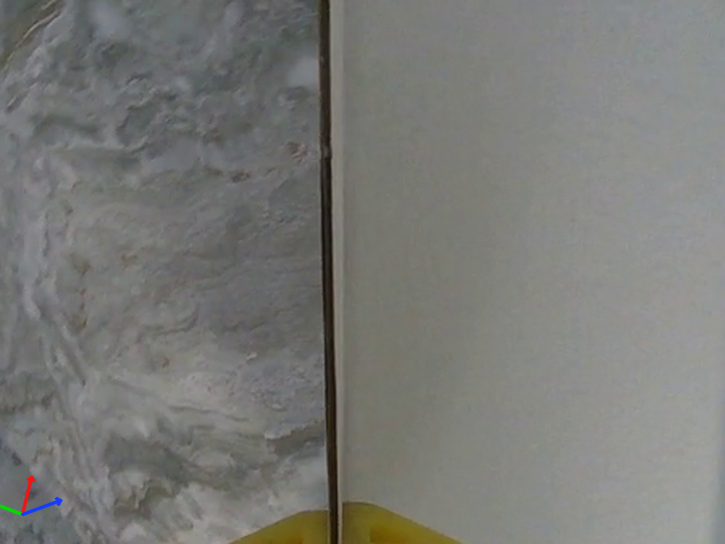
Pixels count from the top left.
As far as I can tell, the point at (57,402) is 42.8 centimetres from the camera.
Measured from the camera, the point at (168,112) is 28.0 centimetres away.
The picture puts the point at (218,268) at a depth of 30.2 centimetres.
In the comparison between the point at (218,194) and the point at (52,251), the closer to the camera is the point at (218,194).
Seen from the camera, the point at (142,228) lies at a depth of 31.7 centimetres.
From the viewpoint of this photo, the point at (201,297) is 31.7 centimetres away.
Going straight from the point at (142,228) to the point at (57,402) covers 19.0 centimetres.
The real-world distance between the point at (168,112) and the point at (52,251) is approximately 14.0 centimetres.
